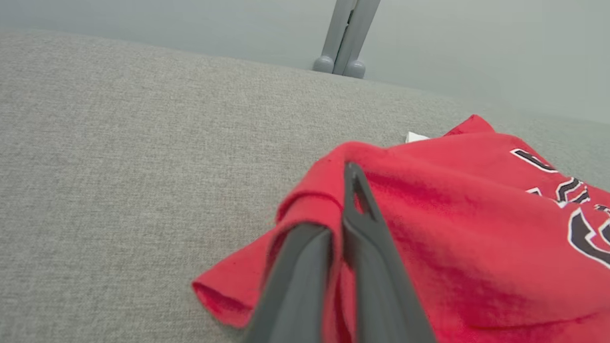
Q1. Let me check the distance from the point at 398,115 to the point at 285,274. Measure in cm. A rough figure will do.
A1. About 27 centimetres.

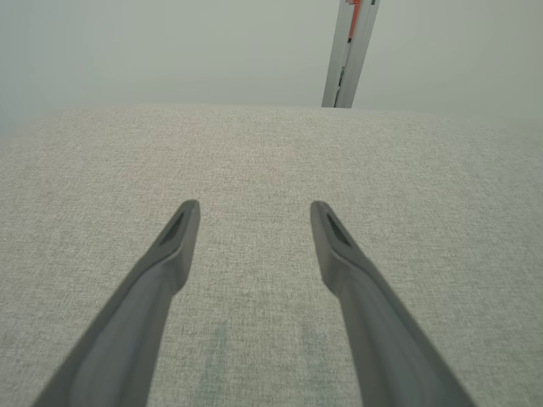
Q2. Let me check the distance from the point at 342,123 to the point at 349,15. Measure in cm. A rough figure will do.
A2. About 37 centimetres.

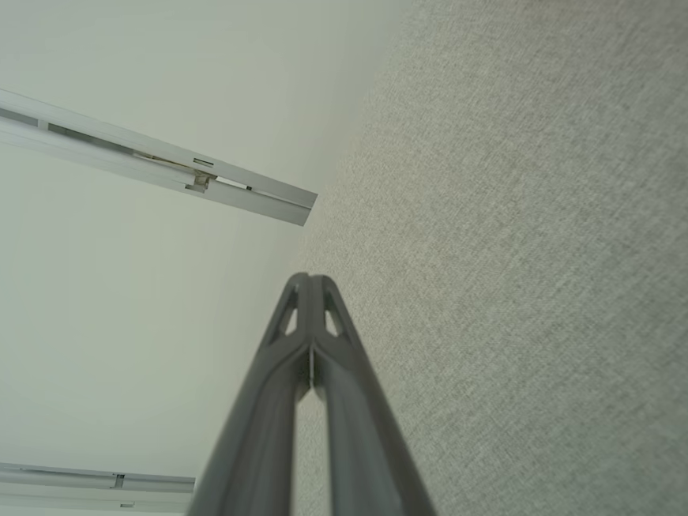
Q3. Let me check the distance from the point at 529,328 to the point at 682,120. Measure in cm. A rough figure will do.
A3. About 8 centimetres.

